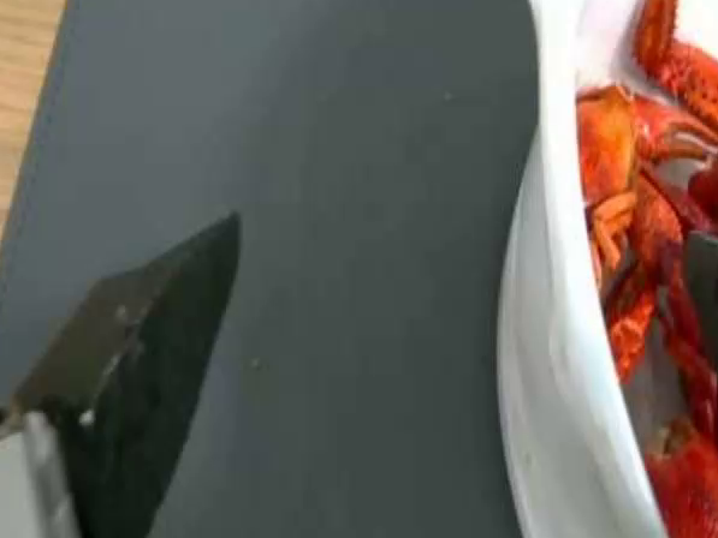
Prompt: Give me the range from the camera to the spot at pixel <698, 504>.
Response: 120mm

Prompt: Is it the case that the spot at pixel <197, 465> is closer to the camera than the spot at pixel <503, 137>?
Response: Yes

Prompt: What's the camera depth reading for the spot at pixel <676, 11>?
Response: 168mm

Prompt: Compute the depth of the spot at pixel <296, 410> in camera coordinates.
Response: 156mm

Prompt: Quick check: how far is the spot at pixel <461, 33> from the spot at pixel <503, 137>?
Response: 33mm

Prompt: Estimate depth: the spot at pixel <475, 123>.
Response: 190mm

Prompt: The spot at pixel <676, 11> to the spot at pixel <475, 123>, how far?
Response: 66mm

